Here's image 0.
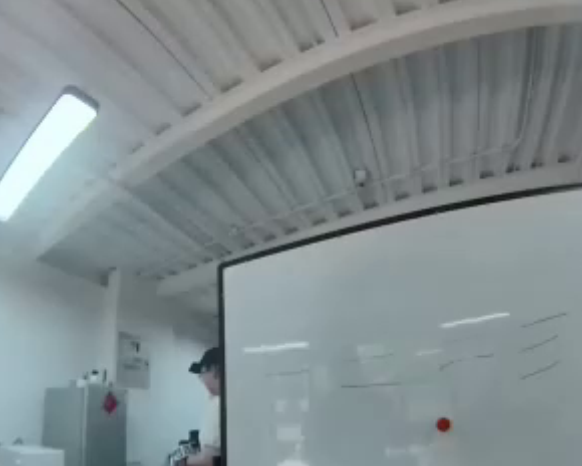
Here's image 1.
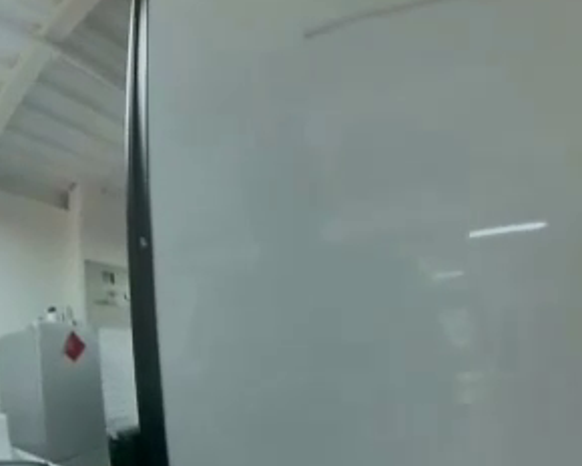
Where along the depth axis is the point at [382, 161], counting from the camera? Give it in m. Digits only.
0.15
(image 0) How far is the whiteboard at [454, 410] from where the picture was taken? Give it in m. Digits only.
0.62
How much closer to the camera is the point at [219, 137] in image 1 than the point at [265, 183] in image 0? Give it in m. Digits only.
2.47
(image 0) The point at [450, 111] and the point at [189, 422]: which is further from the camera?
point at [189, 422]
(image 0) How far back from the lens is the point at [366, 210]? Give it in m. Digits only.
3.15
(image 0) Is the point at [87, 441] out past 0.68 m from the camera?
Yes
